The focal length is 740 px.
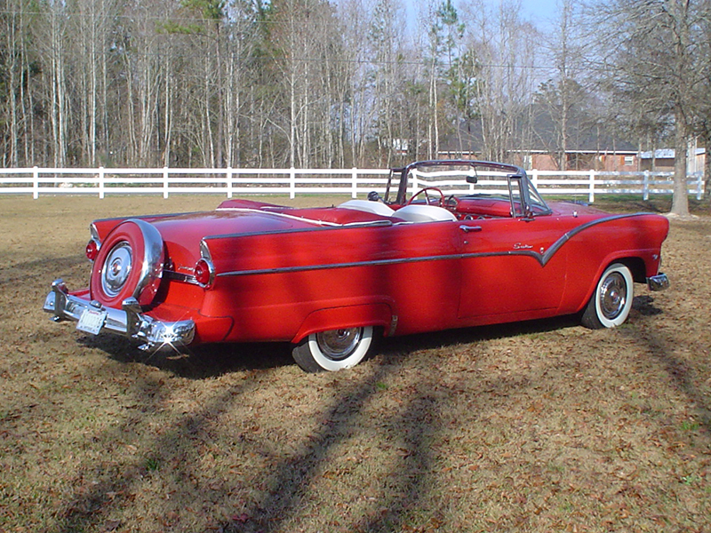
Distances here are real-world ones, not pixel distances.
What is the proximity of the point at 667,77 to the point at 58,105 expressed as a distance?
40.6 meters

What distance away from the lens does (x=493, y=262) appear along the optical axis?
525 centimetres

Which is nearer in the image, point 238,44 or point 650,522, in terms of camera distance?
point 650,522

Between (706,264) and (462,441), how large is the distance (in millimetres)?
7524

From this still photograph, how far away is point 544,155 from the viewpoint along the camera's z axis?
5159 cm

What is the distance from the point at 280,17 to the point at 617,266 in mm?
41739

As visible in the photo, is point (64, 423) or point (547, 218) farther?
point (547, 218)

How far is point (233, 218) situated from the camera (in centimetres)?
504

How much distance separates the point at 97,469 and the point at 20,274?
570cm

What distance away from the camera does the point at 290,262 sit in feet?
14.3

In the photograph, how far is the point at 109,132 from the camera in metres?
50.6

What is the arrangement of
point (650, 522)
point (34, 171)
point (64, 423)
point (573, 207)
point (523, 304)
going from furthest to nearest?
point (34, 171) → point (573, 207) → point (523, 304) → point (64, 423) → point (650, 522)

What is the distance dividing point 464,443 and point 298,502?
1029mm

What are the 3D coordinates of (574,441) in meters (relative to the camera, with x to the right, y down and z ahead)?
(1.13, 0.90, 3.84)

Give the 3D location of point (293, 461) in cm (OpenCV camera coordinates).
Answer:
(-30, 94, 358)

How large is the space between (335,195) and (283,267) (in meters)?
22.3

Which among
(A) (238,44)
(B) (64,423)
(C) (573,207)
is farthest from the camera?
(A) (238,44)

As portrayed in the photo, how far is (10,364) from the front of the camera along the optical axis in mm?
5035

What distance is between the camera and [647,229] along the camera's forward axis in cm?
625

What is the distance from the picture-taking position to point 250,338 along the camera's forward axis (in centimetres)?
435

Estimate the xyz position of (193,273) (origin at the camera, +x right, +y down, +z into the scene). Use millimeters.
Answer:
(-946, 39, 4340)

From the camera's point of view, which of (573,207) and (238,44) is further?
(238,44)

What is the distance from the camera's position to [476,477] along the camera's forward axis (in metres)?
3.41
